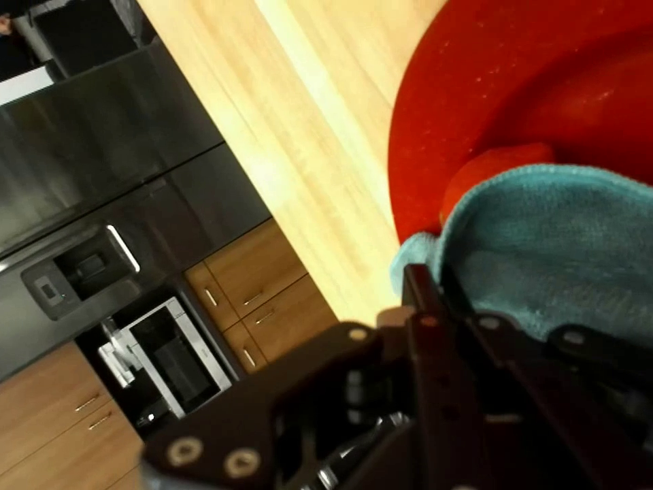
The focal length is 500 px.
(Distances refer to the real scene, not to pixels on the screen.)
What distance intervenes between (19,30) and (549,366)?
119.12 inches

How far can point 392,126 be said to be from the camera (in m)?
0.225

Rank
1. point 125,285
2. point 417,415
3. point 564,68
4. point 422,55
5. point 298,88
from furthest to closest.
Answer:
point 125,285 > point 298,88 > point 422,55 > point 564,68 > point 417,415

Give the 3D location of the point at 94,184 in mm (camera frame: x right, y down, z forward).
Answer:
(-956, -252, 2097)

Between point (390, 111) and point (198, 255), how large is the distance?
212.0cm

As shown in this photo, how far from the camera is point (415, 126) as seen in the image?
0.216 m

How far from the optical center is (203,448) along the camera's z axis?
0.085m

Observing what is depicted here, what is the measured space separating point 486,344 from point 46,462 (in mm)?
2619

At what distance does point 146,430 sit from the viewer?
7.894 feet

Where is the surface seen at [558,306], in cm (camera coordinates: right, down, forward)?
(7.8, 2.1, 16.5)

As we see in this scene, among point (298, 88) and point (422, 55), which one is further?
point (298, 88)

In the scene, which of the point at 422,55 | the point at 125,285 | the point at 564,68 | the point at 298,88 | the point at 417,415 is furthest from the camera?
the point at 125,285

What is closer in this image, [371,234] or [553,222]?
[553,222]

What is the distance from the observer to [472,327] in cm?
12.4

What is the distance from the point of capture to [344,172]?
0.323 meters

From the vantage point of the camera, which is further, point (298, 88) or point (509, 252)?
point (298, 88)

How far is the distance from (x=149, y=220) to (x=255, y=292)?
0.592 meters

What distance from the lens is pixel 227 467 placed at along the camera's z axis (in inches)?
3.27

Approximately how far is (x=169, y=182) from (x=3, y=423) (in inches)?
48.84

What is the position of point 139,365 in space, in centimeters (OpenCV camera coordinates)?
(-87.7, 56.4, 237.0)

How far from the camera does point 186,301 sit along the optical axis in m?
2.322

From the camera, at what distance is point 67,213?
205.3 cm

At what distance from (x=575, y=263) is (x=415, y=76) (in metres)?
0.094
